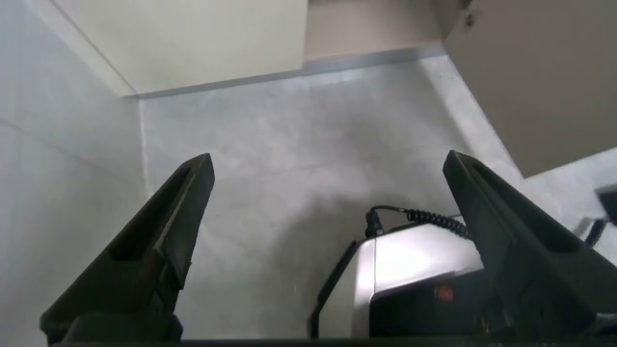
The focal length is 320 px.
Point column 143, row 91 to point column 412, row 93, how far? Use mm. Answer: 700 millimetres
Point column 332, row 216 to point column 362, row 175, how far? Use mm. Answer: 136 millimetres
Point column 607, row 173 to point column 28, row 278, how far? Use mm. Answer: 1291 millimetres
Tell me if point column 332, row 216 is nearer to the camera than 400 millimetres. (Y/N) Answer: N
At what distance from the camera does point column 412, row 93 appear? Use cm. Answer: 90 centimetres
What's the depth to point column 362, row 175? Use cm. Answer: 83 centimetres
